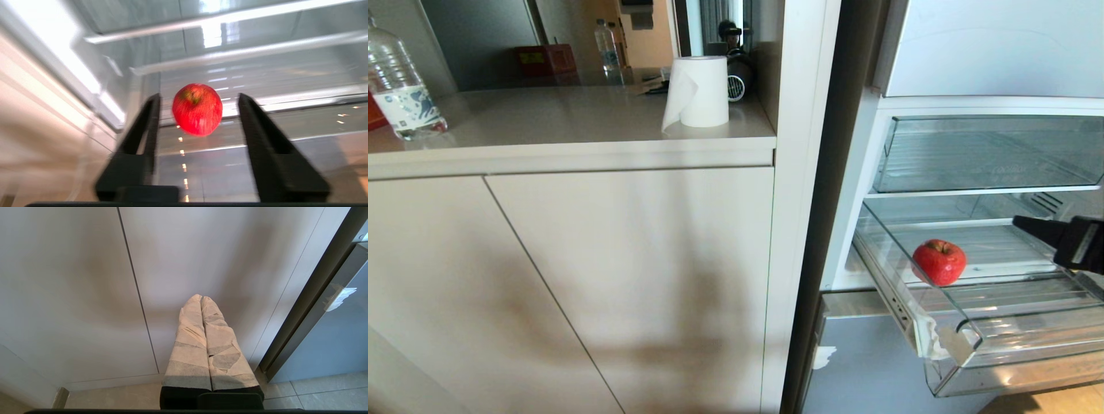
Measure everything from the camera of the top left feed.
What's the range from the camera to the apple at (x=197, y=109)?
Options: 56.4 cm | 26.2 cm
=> 26.2 cm
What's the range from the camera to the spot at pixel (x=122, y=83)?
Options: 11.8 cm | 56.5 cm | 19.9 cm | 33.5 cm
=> 33.5 cm
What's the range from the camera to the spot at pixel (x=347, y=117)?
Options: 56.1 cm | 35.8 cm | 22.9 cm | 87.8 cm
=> 35.8 cm
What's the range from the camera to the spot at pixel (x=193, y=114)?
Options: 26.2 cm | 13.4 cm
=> 26.2 cm
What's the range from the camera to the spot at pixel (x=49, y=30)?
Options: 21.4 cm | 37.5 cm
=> 21.4 cm
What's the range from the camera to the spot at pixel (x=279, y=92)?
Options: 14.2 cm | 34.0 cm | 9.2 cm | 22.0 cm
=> 34.0 cm
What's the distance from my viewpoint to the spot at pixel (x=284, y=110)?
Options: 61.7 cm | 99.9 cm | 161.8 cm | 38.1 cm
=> 38.1 cm
